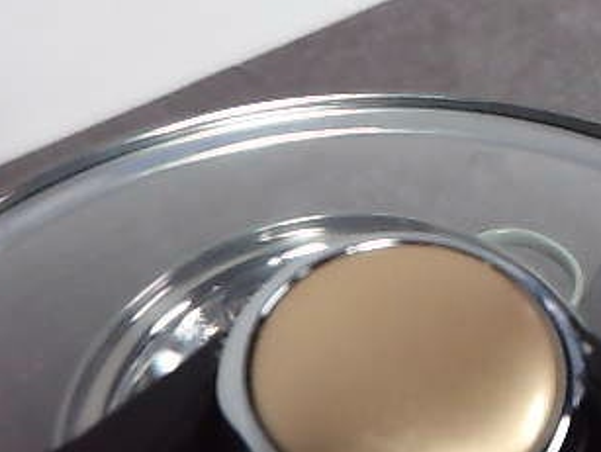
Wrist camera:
Input: Which one's nearer, point <382, 449> or point <231, 61>?
Output: Going with point <382, 449>.
Input: please estimate depth for point <143, 437>
Output: Depth: 99 mm.
Input: Point <431, 429> — depth?
Output: About 89 mm from the camera.
Input: Measured from the camera, is point <235, 16> farther than point <402, 341>? Yes or no?
Output: yes
Input: Point <586, 180> is how far from the camera?
Output: 178 mm from the camera.
Input: How far is point <382, 449> to point <586, 180>?
Output: Approximately 108 mm.
